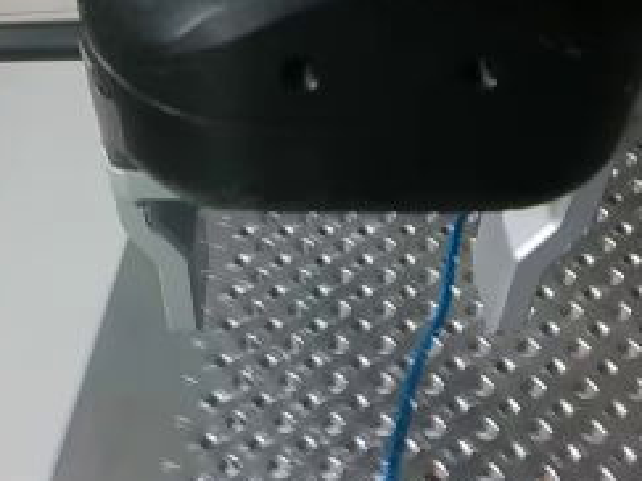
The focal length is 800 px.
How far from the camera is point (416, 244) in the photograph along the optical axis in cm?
39.4

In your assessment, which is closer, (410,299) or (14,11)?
(410,299)

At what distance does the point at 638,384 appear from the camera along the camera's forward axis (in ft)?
1.094

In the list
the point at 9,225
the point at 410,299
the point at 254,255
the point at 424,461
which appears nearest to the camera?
the point at 424,461

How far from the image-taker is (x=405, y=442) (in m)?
0.322

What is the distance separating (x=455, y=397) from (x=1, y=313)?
109.1 centimetres

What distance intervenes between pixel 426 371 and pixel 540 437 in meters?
0.052

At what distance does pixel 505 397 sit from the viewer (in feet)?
1.091

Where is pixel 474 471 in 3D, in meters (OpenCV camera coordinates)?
(0.059, 0.089, 0.311)

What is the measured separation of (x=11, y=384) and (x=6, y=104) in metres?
0.690

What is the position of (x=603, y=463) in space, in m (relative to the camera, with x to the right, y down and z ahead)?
(0.107, 0.085, 0.309)

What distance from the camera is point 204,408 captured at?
13.41 inches

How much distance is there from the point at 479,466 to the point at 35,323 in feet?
3.494

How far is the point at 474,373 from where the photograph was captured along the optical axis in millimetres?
341

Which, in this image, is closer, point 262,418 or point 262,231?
point 262,418

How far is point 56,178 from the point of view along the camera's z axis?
4.800 feet

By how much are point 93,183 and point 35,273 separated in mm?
215

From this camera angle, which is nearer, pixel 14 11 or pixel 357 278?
pixel 357 278

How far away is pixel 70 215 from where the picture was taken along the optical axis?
140.0 centimetres

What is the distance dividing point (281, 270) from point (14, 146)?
129.4cm

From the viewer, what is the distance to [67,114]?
5.207 feet

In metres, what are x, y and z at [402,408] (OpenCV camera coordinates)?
(0.033, 0.068, 0.326)

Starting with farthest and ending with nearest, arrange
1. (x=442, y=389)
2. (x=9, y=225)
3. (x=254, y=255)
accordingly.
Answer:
(x=9, y=225), (x=254, y=255), (x=442, y=389)
